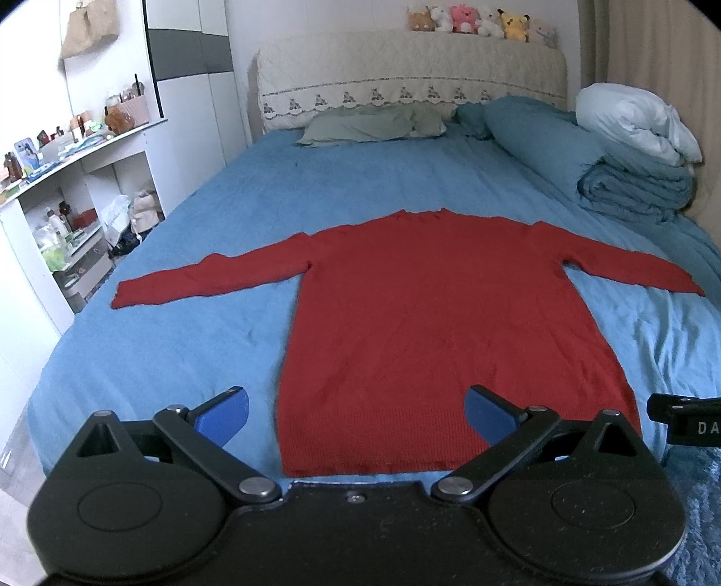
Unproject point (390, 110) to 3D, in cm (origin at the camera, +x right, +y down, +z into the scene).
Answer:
(14.6, -93.6, 139.3)

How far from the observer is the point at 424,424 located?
0.324 meters

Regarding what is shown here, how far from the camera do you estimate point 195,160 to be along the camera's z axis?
1.197 metres

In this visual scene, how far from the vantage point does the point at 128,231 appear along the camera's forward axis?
105.3cm

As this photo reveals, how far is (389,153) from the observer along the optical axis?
1.130 meters

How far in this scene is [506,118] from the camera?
3.511ft

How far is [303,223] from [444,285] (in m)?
0.367

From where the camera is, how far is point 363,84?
1492 mm

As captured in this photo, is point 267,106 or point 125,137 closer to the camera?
point 125,137

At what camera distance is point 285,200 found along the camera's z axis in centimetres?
83.3

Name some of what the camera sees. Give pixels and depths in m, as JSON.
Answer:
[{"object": "headboard", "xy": [406, 68], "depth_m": 1.432}, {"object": "blue bed", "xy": [180, 343], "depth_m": 0.442}]

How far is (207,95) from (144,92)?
44.2cm

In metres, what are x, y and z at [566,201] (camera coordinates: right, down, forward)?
(0.542, -0.272, 0.715)

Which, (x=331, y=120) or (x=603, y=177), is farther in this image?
(x=331, y=120)

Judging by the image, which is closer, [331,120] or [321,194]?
[321,194]

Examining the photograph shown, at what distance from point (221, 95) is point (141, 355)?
5.151 ft

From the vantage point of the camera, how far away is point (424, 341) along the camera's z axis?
1.366 ft

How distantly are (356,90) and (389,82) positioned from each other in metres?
0.181
